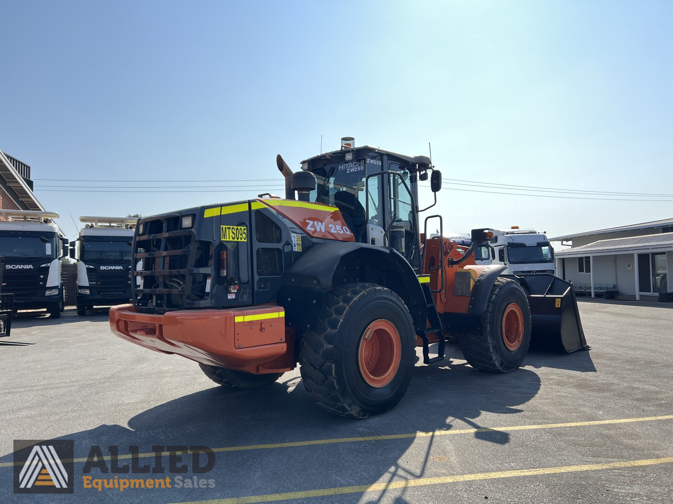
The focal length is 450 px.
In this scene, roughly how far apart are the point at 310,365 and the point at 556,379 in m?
3.77

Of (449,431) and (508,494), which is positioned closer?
(508,494)

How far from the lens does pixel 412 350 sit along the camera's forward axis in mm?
4793

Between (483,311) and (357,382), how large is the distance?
265cm

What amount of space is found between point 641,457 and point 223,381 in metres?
4.26

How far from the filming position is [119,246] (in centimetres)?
1565

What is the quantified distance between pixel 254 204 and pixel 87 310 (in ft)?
52.3

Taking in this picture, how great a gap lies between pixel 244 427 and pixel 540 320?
559cm

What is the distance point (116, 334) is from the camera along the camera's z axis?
4.63 metres

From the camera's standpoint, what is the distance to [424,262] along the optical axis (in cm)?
628

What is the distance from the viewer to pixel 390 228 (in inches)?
219

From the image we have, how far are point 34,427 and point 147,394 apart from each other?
136 centimetres

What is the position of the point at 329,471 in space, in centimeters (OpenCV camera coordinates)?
(-5, 162, 331)

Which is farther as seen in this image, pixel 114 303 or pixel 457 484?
pixel 114 303

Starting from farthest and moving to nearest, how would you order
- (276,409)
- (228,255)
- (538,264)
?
(538,264) > (276,409) > (228,255)

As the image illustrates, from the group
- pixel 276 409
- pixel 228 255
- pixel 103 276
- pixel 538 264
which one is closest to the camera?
pixel 228 255

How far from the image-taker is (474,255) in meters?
7.34

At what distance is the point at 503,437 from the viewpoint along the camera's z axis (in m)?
3.90

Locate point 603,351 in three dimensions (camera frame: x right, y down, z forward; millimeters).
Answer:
(4684, 1743, 7898)

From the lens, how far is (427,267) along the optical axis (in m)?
6.30

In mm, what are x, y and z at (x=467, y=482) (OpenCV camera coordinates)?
(908, 1598, 3115)

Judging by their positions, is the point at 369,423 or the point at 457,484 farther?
the point at 369,423

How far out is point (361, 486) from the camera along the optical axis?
3096mm
